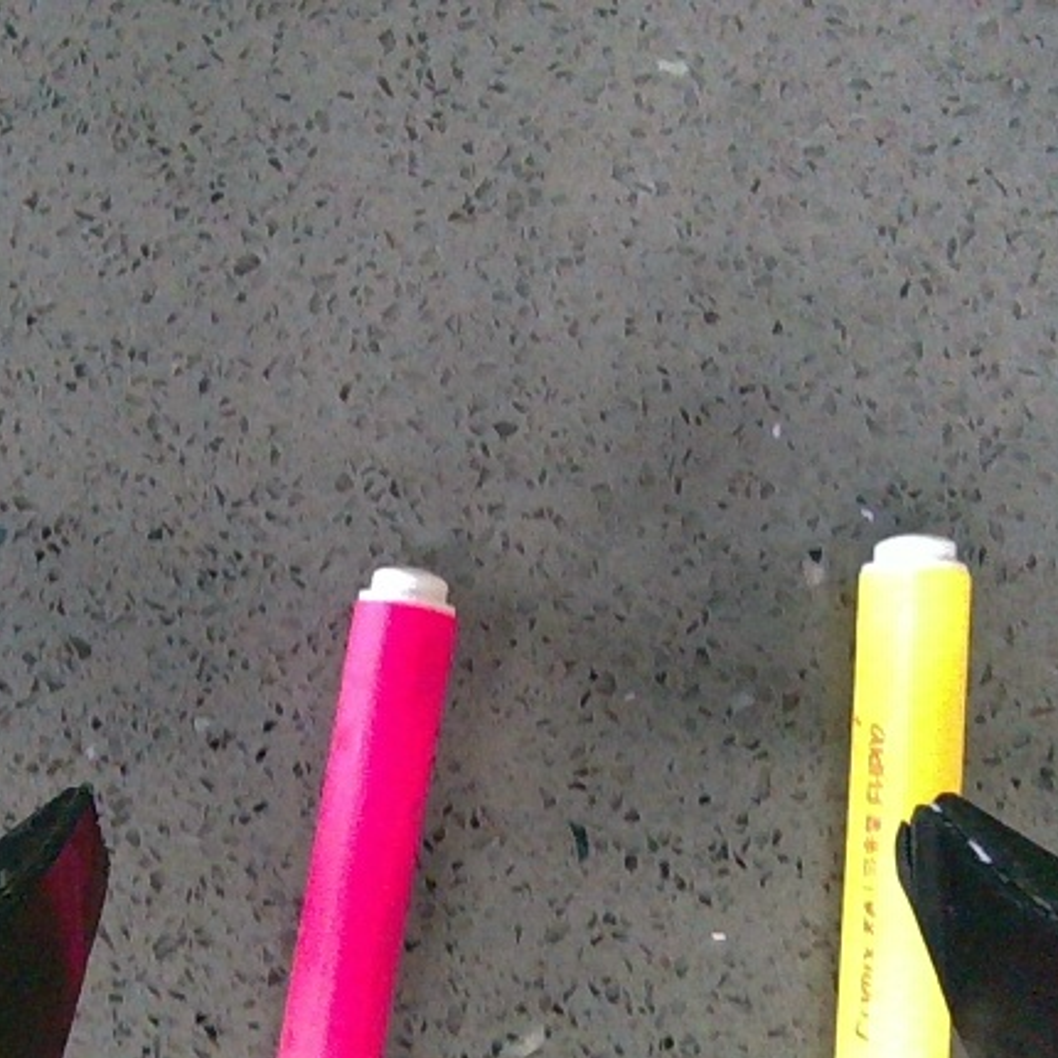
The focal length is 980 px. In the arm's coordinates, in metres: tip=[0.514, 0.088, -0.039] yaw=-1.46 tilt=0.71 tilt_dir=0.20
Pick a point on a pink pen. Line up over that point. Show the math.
Pink pen: pixel (402, 621)
Spot straight below the gripper: (481, 808)
Error right in the picture: about -0.011 m
Error up in the picture: about 0.027 m
Picture right, in the arm's axes = (cos(yaw), sin(yaw)) = (cos(-1.46), sin(-1.46)) = (0.111, -0.994)
Picture up, in the arm's axes = (-sin(yaw), cos(yaw)) = (0.994, 0.111)
Move = error right * picture right + error up * picture up = -0.011 * (0.111, -0.994) + 0.027 * (0.994, 0.111) = (0.026, 0.014) m
Target = tip + move = (0.514, 0.088) + (0.026, 0.014) = (0.540, 0.102) m
Distance to move = sqrt(0.026^2 + 0.014^2) = 0.030 m
Lined up before the move (within 0.02 m)? 0.030 >= 0.02, so no
